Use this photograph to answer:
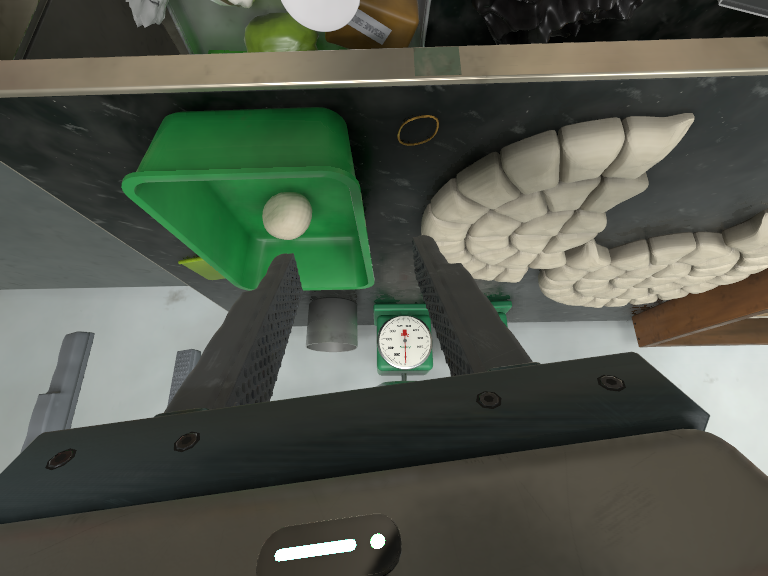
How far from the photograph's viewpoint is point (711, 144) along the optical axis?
0.35m

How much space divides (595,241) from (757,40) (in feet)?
0.93

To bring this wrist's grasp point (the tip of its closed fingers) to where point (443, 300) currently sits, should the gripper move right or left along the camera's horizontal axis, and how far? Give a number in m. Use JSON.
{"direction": "right", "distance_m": 0.037}

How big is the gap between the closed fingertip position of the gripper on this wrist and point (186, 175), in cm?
15.2

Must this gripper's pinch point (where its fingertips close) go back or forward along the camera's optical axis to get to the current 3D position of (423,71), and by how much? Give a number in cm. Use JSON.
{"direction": "forward", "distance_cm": 7.4}

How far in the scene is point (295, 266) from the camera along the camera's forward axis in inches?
7.92

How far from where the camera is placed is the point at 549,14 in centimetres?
55.9

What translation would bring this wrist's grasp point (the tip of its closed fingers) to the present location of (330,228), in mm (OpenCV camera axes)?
(-55, -65, 278)

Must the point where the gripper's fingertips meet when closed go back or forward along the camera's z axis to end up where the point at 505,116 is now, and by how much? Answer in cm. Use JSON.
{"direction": "forward", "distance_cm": 10.6}

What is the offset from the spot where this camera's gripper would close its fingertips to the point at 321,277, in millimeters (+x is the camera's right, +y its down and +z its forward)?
(-68, -1, 285)

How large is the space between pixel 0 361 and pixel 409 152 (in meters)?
1.32

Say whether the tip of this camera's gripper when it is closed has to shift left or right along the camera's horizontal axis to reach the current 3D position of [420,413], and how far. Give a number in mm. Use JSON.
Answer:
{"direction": "right", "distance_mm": 22}

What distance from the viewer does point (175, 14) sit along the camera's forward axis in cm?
58.9

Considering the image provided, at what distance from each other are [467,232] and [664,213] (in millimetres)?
248

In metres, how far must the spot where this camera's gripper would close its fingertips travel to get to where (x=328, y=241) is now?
0.31

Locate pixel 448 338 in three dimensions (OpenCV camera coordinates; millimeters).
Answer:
(22, 17, 128)

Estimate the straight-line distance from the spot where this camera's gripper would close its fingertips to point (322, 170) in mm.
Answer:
92

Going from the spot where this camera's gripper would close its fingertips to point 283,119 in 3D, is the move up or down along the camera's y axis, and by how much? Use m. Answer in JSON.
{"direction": "up", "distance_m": 0.119}

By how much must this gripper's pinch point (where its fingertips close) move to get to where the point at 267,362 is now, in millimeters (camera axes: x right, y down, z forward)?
(-26, 39, -76)

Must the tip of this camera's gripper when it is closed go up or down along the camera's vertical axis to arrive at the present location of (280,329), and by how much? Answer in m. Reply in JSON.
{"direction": "down", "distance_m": 0.030}
